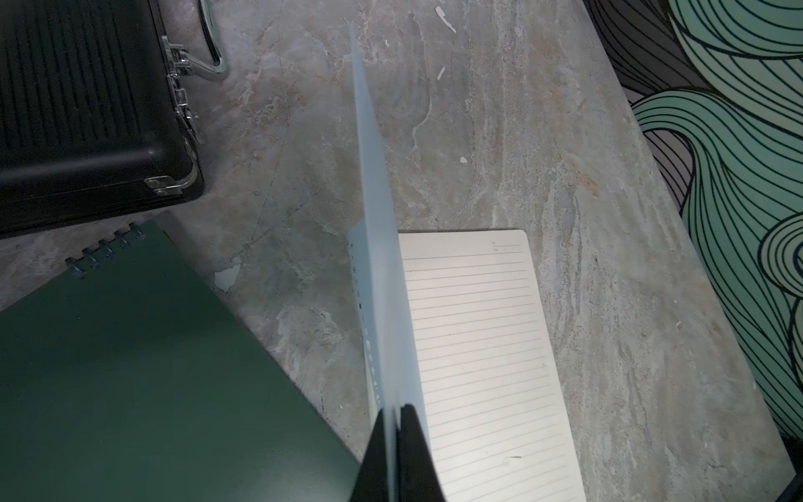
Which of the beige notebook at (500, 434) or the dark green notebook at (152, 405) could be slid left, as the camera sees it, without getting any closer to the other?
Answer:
The dark green notebook
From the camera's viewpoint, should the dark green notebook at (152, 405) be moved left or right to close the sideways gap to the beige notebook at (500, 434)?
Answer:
Right
